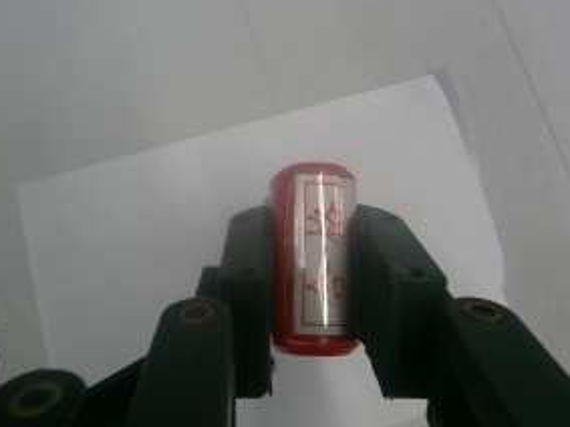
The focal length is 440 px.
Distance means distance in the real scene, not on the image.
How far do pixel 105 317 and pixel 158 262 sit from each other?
23mm

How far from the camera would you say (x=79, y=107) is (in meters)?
0.147

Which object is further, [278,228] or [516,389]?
[278,228]

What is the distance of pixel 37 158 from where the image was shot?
143 mm

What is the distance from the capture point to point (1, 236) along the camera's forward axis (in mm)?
137

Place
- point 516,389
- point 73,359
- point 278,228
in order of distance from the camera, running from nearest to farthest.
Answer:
point 516,389
point 278,228
point 73,359

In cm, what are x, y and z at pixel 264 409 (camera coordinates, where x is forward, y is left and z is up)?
(13.1, 0.6, -6.0)

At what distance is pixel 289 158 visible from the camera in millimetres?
148

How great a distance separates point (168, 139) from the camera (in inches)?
5.80

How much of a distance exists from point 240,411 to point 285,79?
0.110 metres

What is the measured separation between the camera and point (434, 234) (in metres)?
0.146

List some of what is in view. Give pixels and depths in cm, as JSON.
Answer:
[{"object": "stamp", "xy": [313, 270], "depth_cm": 9.4}]

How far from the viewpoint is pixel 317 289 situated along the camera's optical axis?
0.307 feet

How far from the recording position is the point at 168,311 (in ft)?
0.232

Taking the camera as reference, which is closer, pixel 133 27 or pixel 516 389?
pixel 516 389

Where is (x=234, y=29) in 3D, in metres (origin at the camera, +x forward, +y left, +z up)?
(0.157, 0.018, 0.066)

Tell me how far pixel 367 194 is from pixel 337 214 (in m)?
0.054

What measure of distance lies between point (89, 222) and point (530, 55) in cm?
16.6
